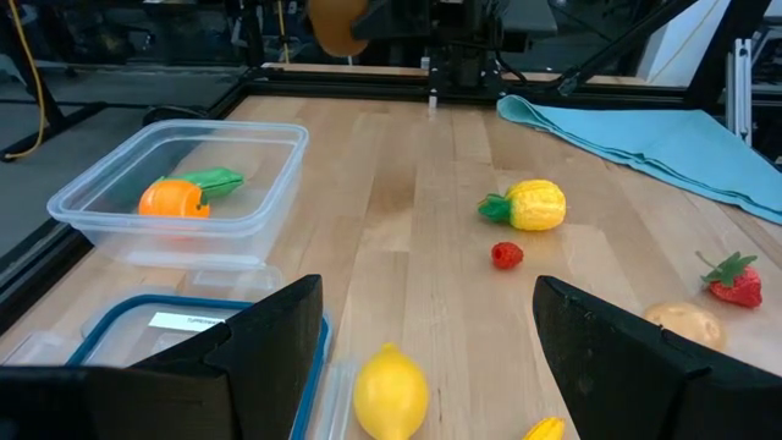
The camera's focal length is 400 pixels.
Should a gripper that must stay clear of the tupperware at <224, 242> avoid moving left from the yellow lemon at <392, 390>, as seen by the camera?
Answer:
Yes
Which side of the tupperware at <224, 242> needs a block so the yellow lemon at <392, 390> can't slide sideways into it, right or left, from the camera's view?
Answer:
Right
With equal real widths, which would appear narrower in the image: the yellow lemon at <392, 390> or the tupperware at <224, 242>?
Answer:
The tupperware
